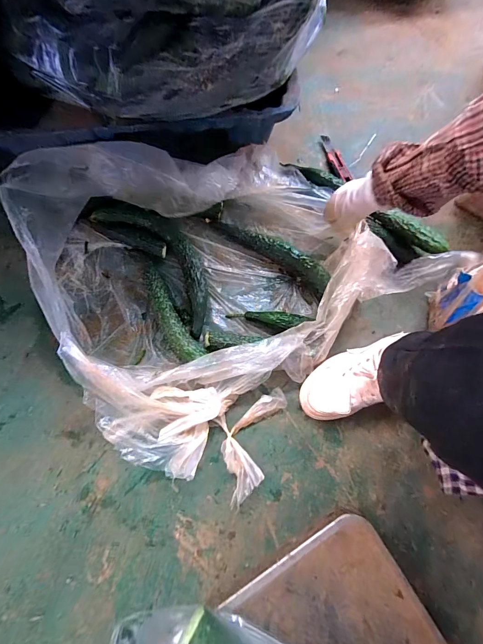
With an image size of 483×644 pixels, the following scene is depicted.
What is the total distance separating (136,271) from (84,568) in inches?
18.93

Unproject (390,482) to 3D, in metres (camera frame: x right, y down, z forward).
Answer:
(0.245, 0.261, 0.515)

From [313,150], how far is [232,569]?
2.707 feet

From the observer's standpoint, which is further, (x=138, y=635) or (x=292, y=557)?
(x=292, y=557)

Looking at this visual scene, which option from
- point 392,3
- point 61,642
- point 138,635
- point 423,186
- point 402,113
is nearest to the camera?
point 138,635

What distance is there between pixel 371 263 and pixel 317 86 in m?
0.566

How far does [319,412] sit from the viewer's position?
501 mm

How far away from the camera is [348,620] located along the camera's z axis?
37.8 cm

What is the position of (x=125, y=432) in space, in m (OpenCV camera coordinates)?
(-0.178, 0.170, 0.488)

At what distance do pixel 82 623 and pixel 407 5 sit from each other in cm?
163.4

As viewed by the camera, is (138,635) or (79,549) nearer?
(138,635)

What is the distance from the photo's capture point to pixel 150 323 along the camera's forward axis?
0.575m

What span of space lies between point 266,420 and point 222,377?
115mm

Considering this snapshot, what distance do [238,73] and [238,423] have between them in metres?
0.527

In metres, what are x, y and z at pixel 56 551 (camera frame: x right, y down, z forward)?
(-0.273, 0.338, 0.476)

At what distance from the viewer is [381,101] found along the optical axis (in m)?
0.780

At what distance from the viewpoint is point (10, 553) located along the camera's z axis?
1.542 feet

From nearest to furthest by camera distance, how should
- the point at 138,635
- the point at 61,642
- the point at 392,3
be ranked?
1. the point at 138,635
2. the point at 61,642
3. the point at 392,3

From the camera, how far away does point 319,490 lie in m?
0.512

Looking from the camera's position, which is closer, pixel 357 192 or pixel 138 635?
pixel 138 635

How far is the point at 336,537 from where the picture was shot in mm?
400

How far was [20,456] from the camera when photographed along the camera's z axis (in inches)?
19.98

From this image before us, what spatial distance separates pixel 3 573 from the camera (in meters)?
0.466
